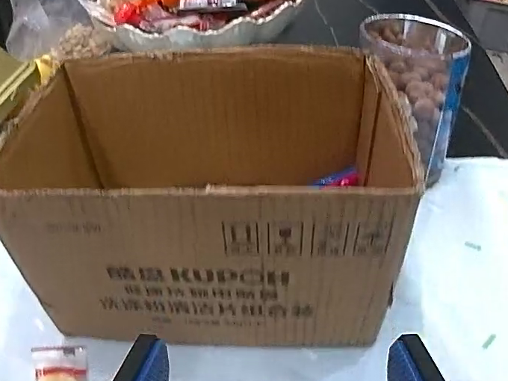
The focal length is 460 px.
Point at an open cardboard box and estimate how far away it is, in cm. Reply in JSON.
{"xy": [212, 273], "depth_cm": 24.6}
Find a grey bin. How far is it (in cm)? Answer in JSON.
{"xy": [492, 8], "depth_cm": 140.5}
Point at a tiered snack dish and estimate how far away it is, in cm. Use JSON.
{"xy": [197, 4], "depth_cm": 47.2}
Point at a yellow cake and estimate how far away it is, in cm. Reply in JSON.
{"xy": [59, 378], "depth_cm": 28.3}
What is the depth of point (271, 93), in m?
0.327
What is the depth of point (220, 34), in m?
0.447
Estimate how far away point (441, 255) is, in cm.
36.9
